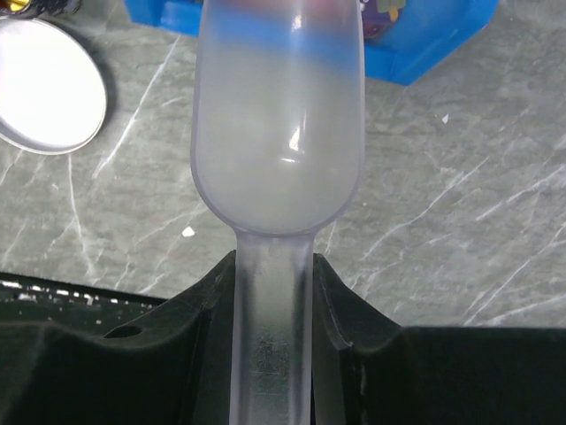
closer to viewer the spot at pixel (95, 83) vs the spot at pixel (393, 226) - The spot at pixel (95, 83)
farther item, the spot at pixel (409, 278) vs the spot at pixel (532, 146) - The spot at pixel (409, 278)
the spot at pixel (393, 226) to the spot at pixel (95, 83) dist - 249 mm
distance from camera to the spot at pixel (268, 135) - 120 mm
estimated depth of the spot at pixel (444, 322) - 382 mm
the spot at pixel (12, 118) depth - 262 mm
